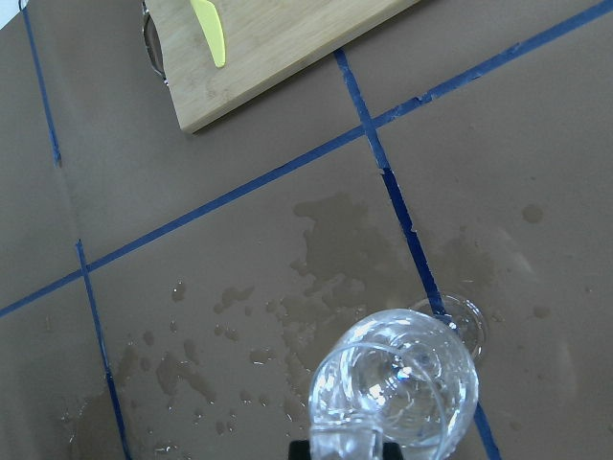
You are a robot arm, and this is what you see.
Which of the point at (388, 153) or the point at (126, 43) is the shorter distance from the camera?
Closer: the point at (388, 153)
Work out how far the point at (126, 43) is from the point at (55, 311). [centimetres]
approx 35.7 centimeters
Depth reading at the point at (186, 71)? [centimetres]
The point at (186, 71) sits about 47.9 centimeters away.
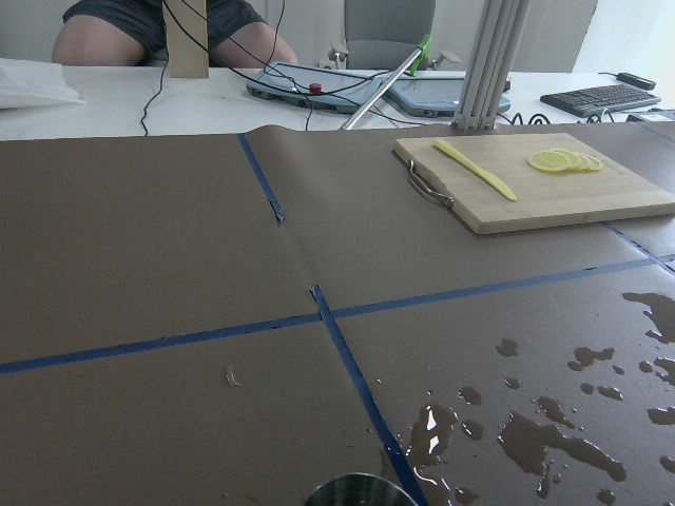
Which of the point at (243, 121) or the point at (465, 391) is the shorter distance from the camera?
Closer: the point at (465, 391)
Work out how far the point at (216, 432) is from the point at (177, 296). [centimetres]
approx 14.3 centimeters
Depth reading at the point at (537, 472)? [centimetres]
The point at (537, 472) sits about 32.2 centimeters away.
